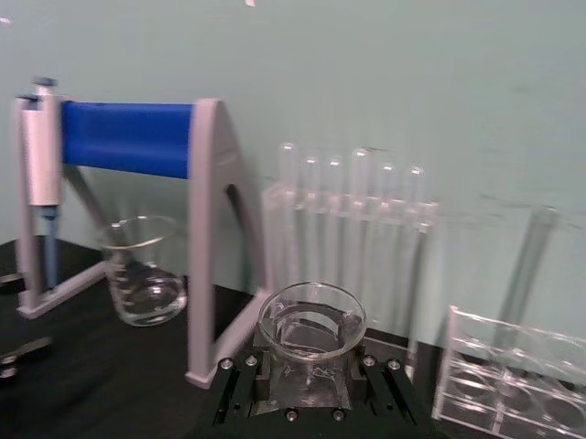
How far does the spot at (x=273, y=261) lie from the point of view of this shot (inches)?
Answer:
around 14.9 inches
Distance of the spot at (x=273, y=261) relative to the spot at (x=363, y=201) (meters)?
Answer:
around 0.111 meters
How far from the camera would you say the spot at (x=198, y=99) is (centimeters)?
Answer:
around 43.0 centimeters
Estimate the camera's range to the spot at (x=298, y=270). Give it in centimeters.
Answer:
around 45.3 centimeters
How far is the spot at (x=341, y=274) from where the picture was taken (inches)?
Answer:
around 16.9 inches
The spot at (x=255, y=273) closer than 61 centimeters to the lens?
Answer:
yes
